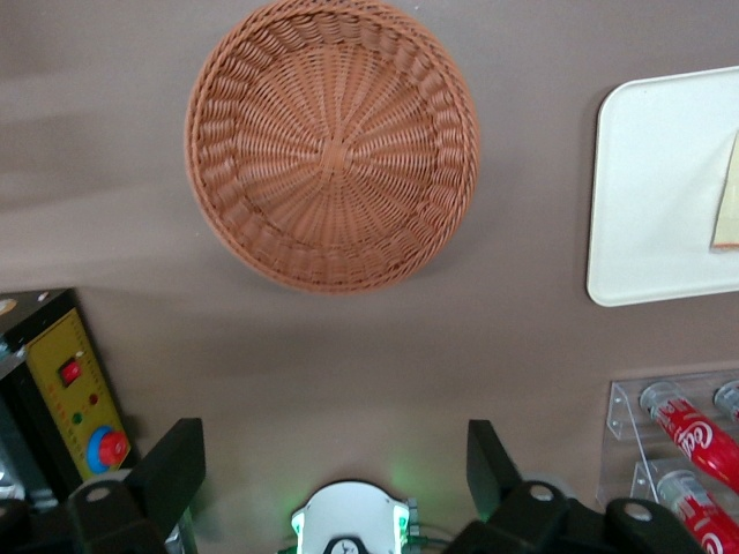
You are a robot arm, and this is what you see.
Query: Tell me how far into the scene the spot at pixel (636, 446) sits, measured from the camera. Answer in a sentence.
Result: The distance between the lens and the spot at pixel (636, 446) is 67.3 cm.
Query: I'd like the distance from the camera to the spot at pixel (379, 104). Answer in a sentence.
Result: The camera is separated from the spot at pixel (379, 104) by 46.1 cm.
Query: Determine the distance from the spot at pixel (379, 104) to the spot at pixel (104, 526). Answer in a sentence.
Result: The vector from the spot at pixel (379, 104) to the spot at pixel (104, 526) has a length of 44.2 cm.
Query: distance from camera to the spot at pixel (181, 28)? Answer in a sentence.
Result: The spot at pixel (181, 28) is at a depth of 44.4 cm.
Query: Roughly how far is the spot at pixel (181, 28) from the spot at pixel (400, 379) in the actual scene? Answer in a sentence.
Result: The real-world distance between the spot at pixel (181, 28) and the spot at pixel (400, 379) is approximately 48.3 cm.
